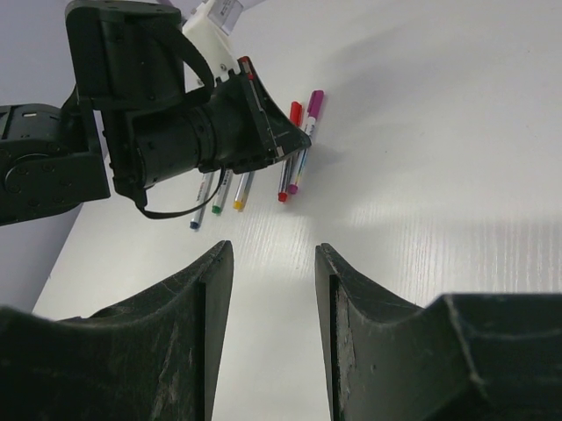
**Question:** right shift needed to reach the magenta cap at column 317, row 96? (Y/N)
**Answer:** Y.

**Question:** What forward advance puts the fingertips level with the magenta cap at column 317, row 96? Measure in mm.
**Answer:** 291 mm.

